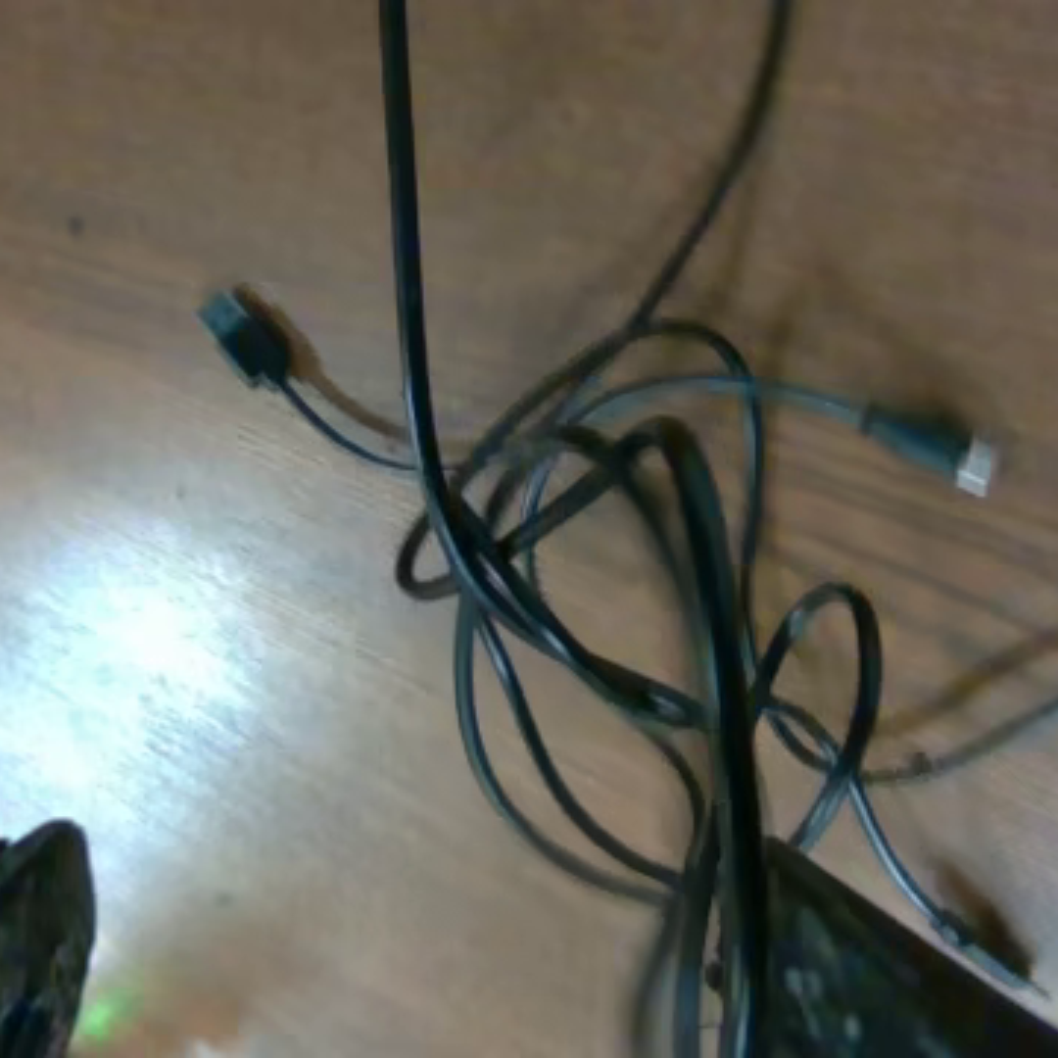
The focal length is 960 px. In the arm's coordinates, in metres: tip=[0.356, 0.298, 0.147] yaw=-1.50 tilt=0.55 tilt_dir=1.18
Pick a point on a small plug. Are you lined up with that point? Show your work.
Small plug: pixel (933, 439)
Spot straight below the gripper: (728, 566)
Error right in the image ≈ 0.040 m
Error up in the image ≈ 0.033 m
Image right, in the arm's axes = (cos(yaw), sin(yaw)) = (cos(-1.50), sin(-1.50)) = (0.071, -0.997)
Image up, in the arm's axes = (-sin(yaw), cos(yaw)) = (0.997, 0.071)
Move = error right × image right + error up × image up = 0.040 × (0.071, -0.997) + 0.033 × (0.997, 0.071) = (0.036, -0.038) m
Target = tip + move = (0.356, 0.298) + (0.036, -0.038) = (0.392, 0.260) m
Distance to move = √(0.036² + (-0.038)²) = 0.052 m
Lined up (within 0.02 m)? 0.052 ≥ 0.02, so no
